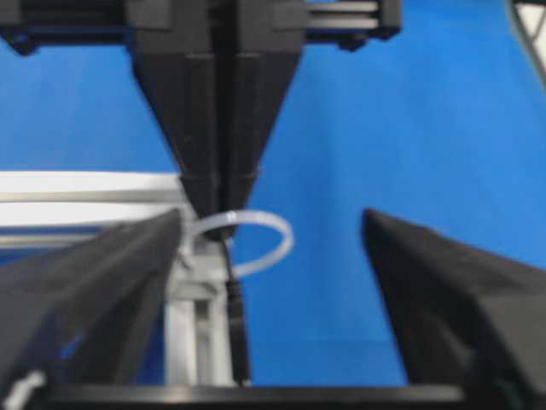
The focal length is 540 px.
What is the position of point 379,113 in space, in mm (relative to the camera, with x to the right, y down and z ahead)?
(77, -58, 359)

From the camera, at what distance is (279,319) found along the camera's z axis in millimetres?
262

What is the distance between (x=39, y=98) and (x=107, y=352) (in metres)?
0.24

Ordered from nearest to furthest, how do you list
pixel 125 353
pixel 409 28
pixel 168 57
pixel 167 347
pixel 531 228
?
pixel 125 353 → pixel 168 57 → pixel 167 347 → pixel 531 228 → pixel 409 28

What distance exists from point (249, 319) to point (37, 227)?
106 mm

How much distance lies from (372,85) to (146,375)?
0.24 meters

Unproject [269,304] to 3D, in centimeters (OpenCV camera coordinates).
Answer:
(0.3, 5.0, 26.6)

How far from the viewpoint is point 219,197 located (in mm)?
220

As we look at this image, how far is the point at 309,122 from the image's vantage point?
0.34m

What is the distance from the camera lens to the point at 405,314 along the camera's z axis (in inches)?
5.15

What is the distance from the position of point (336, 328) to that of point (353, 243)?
0.170 feet

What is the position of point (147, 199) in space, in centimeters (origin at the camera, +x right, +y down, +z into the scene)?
(-5.6, -0.1, 26.2)

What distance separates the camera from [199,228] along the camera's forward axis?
0.20 metres

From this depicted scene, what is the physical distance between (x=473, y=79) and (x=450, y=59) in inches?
0.92

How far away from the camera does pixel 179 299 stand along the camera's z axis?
23.0cm

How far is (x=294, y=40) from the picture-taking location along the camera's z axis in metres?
0.17

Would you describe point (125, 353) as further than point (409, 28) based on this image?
No

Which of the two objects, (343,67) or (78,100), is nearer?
(78,100)

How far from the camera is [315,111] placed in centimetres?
35.0

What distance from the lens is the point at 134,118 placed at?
32.3cm

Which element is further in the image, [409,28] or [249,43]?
[409,28]

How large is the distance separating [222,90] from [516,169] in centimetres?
23.4

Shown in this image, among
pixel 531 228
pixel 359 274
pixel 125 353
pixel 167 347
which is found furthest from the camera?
pixel 531 228
